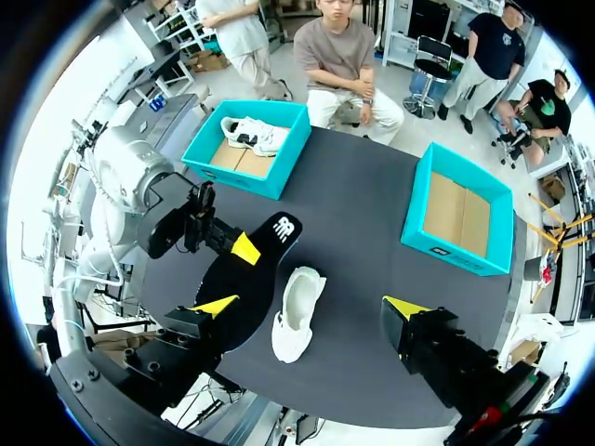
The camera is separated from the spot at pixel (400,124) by 42.0 inches.
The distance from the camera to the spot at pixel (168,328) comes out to 2.9 inches.
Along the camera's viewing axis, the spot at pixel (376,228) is 22.2 inches out.
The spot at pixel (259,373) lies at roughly 19.3 inches from the camera.
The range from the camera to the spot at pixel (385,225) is 22.1 inches.
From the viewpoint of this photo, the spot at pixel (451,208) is 21.4 inches away.
